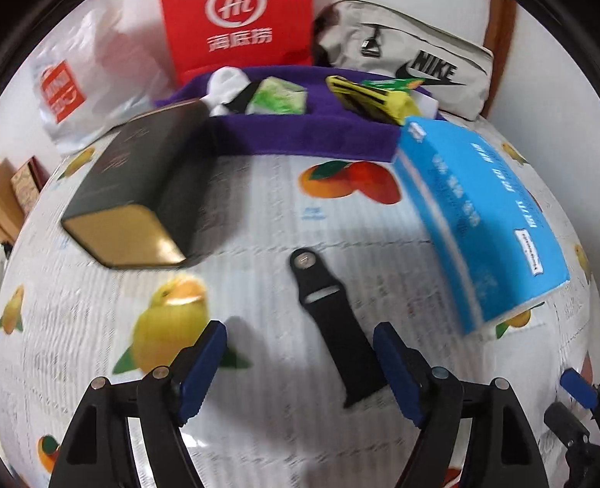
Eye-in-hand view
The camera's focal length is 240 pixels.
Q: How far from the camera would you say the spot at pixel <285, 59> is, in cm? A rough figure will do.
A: 30 cm
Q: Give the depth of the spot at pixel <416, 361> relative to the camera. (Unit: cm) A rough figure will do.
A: 7 cm
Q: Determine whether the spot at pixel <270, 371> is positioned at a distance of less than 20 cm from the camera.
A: Yes
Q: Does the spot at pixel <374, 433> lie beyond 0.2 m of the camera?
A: No
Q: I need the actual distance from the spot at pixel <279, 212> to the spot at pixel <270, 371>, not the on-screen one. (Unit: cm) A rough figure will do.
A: 10 cm
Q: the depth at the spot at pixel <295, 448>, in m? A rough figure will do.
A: 0.08 m
